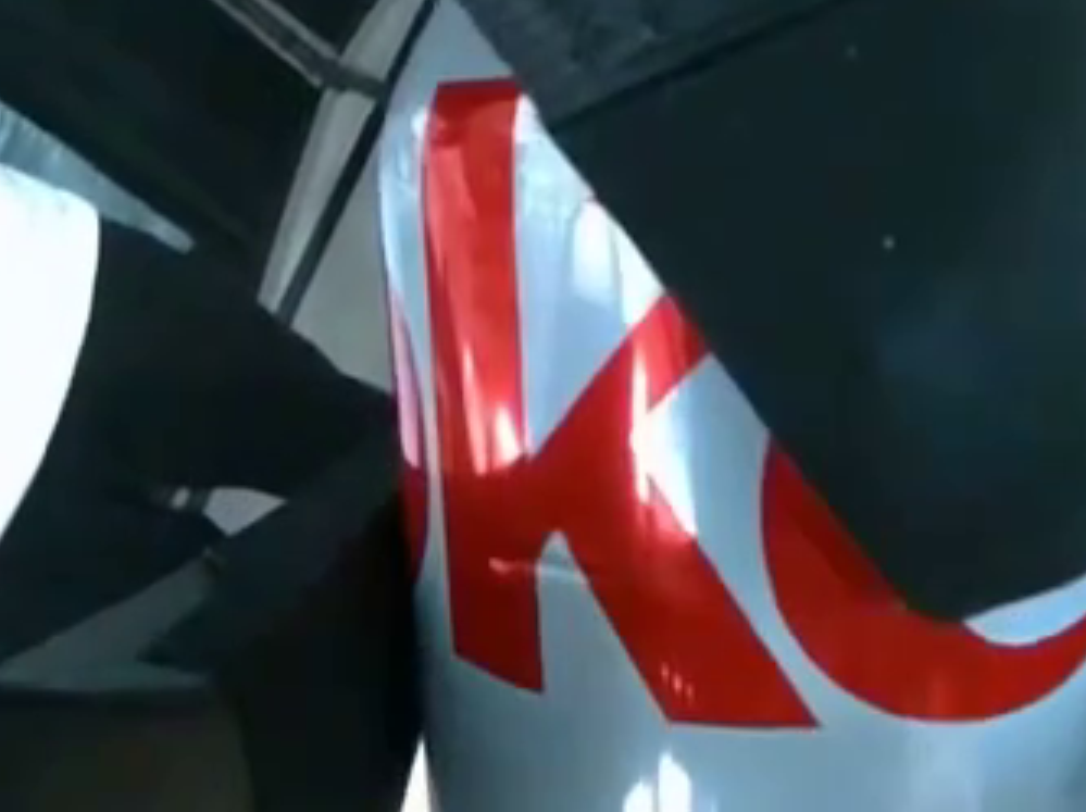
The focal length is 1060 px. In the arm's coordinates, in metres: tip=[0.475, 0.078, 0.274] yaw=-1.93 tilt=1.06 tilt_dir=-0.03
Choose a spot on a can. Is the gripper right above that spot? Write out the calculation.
Can: at (611, 578)
Where the gripper would land: (794, 463)
Gap right in the image ≈ 0.002 m
Gap up in the image ≈ -0.024 m
Image right, in the arm's axes = (cos(yaw), sin(yaw)) = (cos(-1.93), sin(-1.93)) = (-0.352, -0.936)
Image up, in the arm's axes = (-sin(yaw), cos(yaw)) = (0.936, -0.352)
Move = gap right · image right + gap up · image up = 0.002 · (-0.352, -0.936) + (-0.024) · (0.936, -0.352) = (-0.023, 0.007) m
New position = tip + move = (0.475, 0.078) + (-0.023, 0.007) = (0.452, 0.085) m
Distance to move = √((-0.023)² + 0.007²) = 0.024 m
Lined up (within 0.02 m)? 0.024 ≥ 0.02, so no
